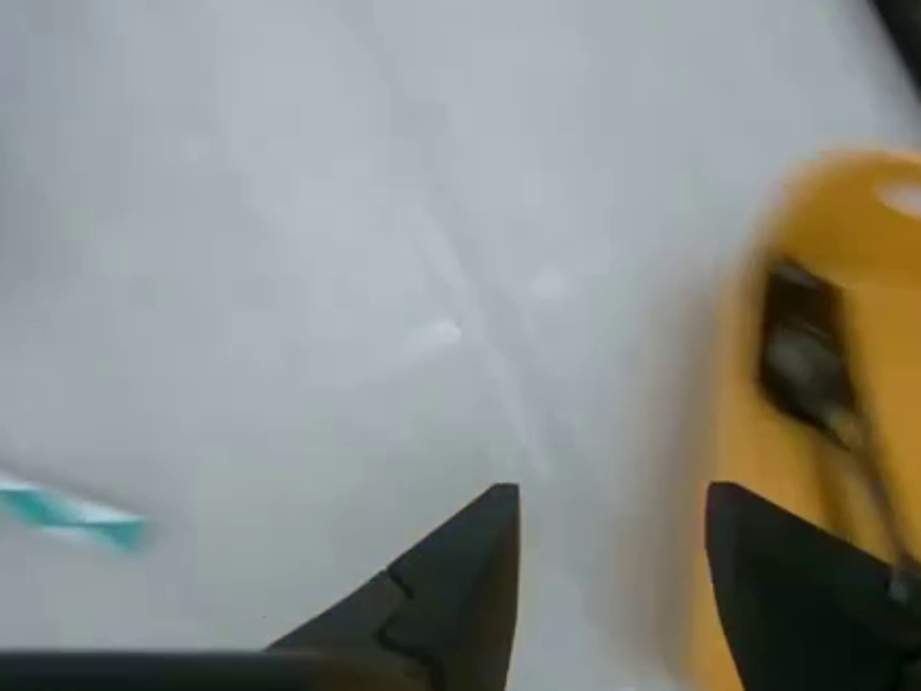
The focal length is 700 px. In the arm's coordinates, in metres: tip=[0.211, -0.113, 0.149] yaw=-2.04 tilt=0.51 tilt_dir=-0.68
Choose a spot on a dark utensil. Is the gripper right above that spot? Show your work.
Dark utensil: pixel (821, 398)
Going straight down, the gripper lands at: (525, 493)
Error right in the picture ~ 0.115 m
Error up in the picture ~ 0.037 m
Picture right, in the arm's axes = (cos(yaw), sin(yaw)) = (cos(-2.04), sin(-2.04)) = (-0.452, -0.892)
Picture up, in the arm's axes = (-sin(yaw), cos(yaw)) = (0.892, -0.452)
Move = error right * picture right + error up * picture up = 0.115 * (-0.452, -0.892) + 0.037 * (0.892, -0.452) = (-0.019, -0.119) m
New position = tip + move = (0.211, -0.113) + (-0.019, -0.119) = (0.192, -0.232) m
Distance to move = sqrt((-0.019)**2 + (-0.119)**2) = 0.121 m
Lined up (within 0.02 m)? 0.121 >= 0.02, so no
